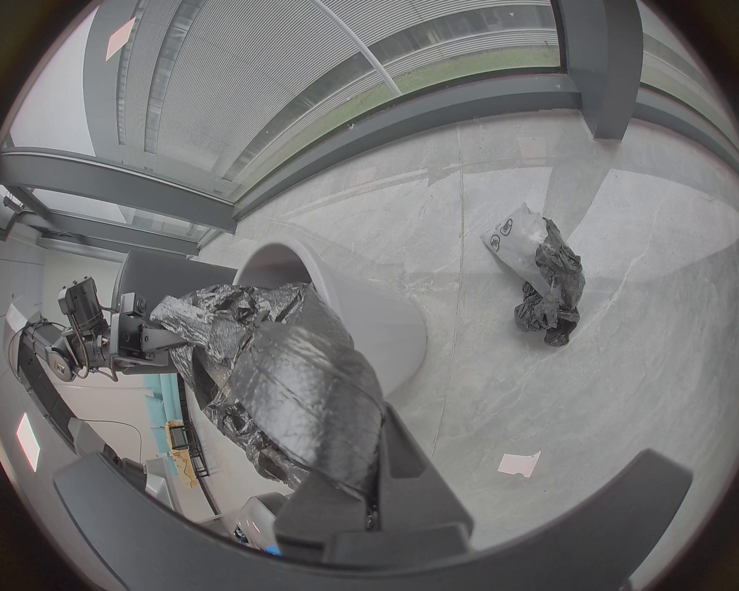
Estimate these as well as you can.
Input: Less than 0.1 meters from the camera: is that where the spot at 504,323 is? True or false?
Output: false
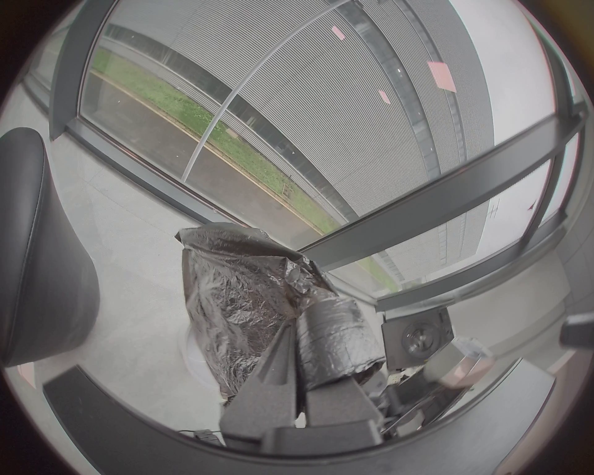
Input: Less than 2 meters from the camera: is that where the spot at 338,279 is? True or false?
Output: true
